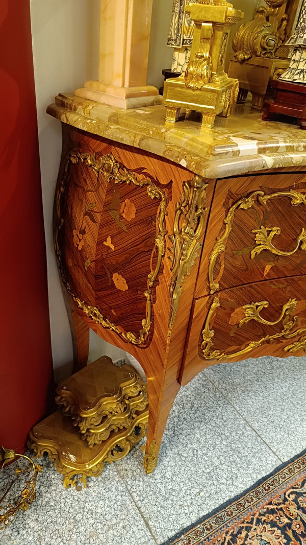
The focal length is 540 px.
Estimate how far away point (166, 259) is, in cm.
140.6
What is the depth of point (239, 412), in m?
2.08
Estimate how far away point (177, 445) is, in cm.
190.6
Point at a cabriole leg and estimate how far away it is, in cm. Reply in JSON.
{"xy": [158, 415], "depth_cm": 164.7}
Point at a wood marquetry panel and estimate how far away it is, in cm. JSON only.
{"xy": [111, 240], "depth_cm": 152.6}
